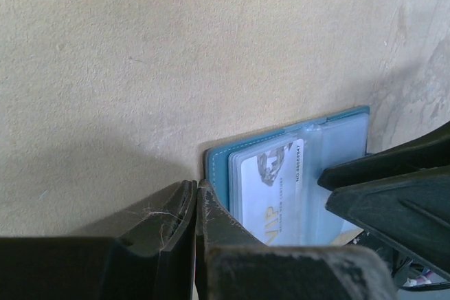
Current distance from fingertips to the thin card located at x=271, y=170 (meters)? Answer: Right now, the thin card located at x=271, y=170 is 0.049 meters from the gripper tips.
